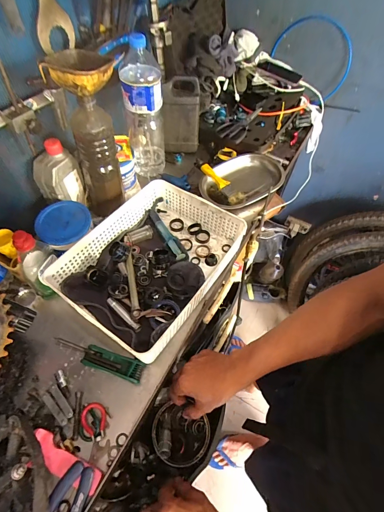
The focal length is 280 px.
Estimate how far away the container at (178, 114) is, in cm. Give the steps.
Edges: (181, 76), (181, 153)
True size ~ 21.1 cm
Apparent size = 153 - 76 = 77 px
Depth = focal length * true size / apparent size = 280 * 21.1 / 77 = 76.7 cm
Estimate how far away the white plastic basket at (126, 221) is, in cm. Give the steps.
Edges: (197, 195), (95, 326)
True size ~ 33.0 cm
Apparent size = sqrt((197 - 95)**2 + (326 - 195)**2) = 166 px
Depth = focal length * true size / apparent size = 280 * 33.0 / 166 = 55.7 cm
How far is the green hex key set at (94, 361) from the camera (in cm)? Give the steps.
Edges: (54, 339), (143, 372)
True size ~ 16.2 cm
Apparent size = sqrt((143 - 54)**2 + (372 - 339)**2) = 95 px
Depth = focal length * true size / apparent size = 280 * 16.2 / 95 = 47.7 cm
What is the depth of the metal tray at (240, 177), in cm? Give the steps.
Edges: (202, 197), (280, 164)
True size ~ 22.4 cm
Apparent size = sqrt((280 - 202)**2 + (197 - 164)**2) = 85 px
Depth = focal length * true size / apparent size = 280 * 22.4 / 85 = 73.8 cm
